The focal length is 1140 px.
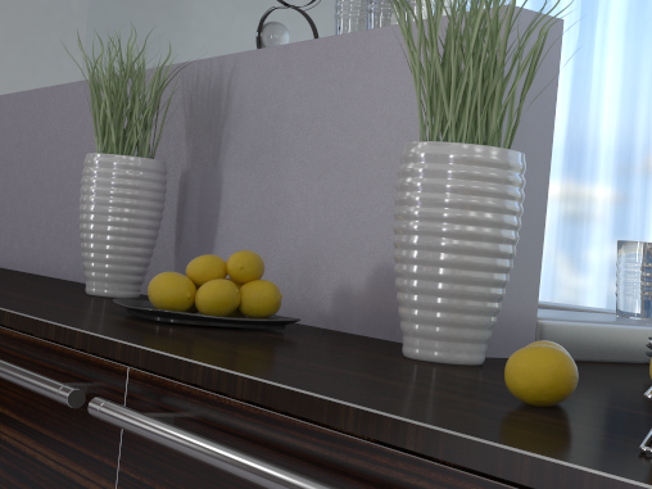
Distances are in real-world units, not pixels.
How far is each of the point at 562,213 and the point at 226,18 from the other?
2.09 m

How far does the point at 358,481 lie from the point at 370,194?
2.76ft

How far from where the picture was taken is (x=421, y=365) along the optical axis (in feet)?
4.03

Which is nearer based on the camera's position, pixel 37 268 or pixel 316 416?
pixel 316 416

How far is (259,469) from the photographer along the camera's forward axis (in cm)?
85

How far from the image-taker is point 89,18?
561cm

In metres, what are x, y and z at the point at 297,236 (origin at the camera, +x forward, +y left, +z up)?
(1.78, 0.05, 0.01)

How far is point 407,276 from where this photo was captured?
4.22 ft

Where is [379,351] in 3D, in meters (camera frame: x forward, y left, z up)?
(1.37, -0.06, -0.13)

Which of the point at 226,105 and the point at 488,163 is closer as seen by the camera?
the point at 488,163

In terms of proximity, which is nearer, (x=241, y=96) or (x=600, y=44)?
(x=241, y=96)

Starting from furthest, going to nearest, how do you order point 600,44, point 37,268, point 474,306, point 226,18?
point 226,18 > point 600,44 > point 37,268 > point 474,306

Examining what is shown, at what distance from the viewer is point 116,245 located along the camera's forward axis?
6.43 ft

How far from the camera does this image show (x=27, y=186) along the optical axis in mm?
2764

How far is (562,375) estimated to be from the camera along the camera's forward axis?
36.0 inches

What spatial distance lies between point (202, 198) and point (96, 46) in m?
3.82

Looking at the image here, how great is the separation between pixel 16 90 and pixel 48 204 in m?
2.05

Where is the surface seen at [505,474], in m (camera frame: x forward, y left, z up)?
(0.71, -0.11, -0.14)

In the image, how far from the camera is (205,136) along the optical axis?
80.7 inches

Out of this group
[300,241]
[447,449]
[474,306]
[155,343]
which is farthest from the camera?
[300,241]

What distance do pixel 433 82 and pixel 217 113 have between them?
0.80 meters

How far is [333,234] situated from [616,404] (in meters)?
0.75

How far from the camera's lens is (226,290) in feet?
4.91
